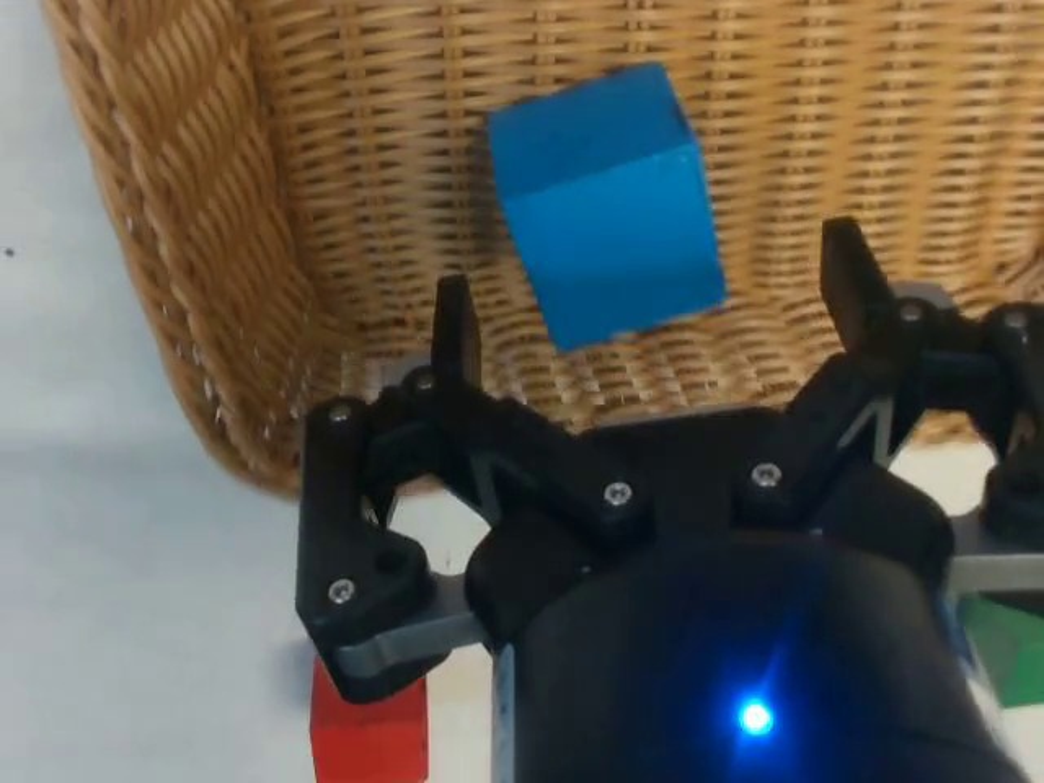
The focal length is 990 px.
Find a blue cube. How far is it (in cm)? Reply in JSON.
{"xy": [607, 201], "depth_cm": 24.1}
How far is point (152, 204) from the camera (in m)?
0.234
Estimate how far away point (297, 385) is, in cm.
30.6
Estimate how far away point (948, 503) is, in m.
0.424
